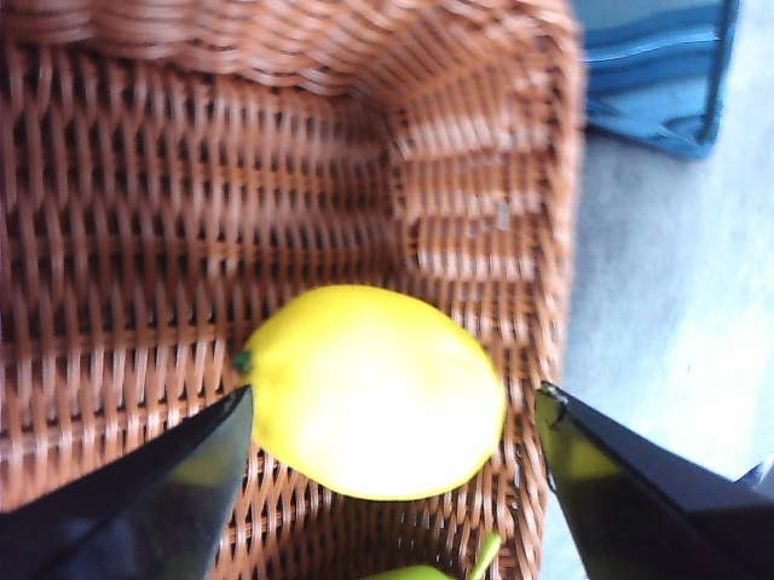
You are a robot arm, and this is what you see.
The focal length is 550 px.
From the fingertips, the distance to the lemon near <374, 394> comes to 0.6 cm.
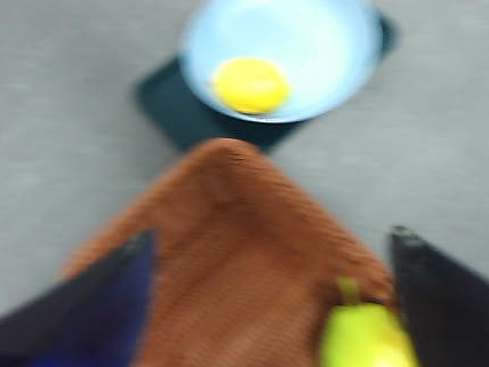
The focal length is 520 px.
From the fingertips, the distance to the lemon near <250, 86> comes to 37.3 cm.
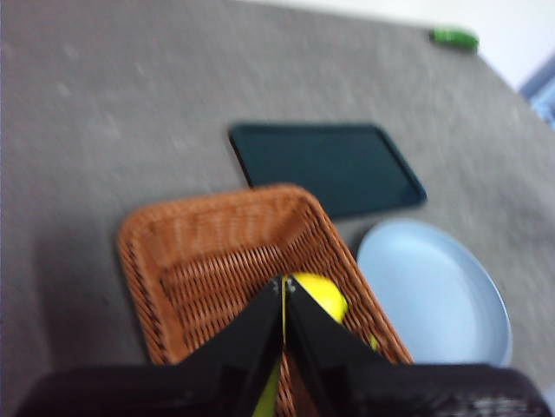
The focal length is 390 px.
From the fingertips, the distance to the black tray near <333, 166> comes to 42.3 cm.
